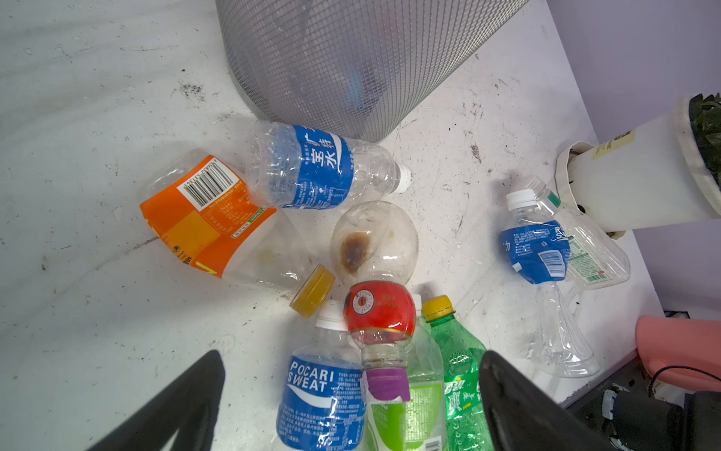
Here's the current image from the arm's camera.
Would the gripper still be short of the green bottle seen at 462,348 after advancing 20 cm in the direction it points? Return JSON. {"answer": false}
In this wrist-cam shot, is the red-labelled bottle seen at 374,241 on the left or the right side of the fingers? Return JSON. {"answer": "right"}
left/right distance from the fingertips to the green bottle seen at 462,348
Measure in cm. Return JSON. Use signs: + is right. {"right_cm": 10.4}
